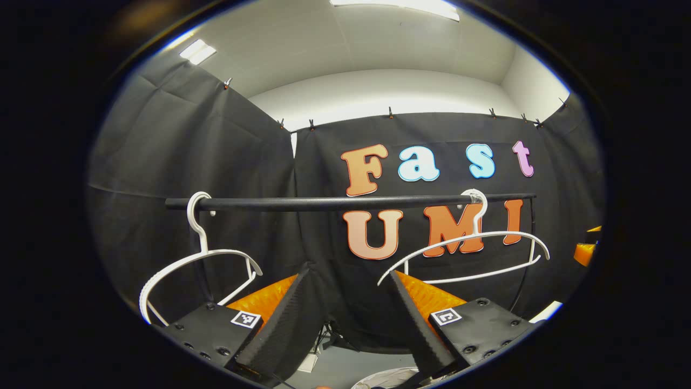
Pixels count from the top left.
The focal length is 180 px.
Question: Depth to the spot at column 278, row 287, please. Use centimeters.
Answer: Around 12.1cm

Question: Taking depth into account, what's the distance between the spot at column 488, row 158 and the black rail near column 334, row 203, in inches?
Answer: Around 41.5in

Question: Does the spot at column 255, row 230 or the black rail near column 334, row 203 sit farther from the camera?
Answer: The spot at column 255, row 230

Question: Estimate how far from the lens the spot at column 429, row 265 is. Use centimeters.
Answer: Around 74.7cm

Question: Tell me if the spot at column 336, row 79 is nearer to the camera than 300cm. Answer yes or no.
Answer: Yes

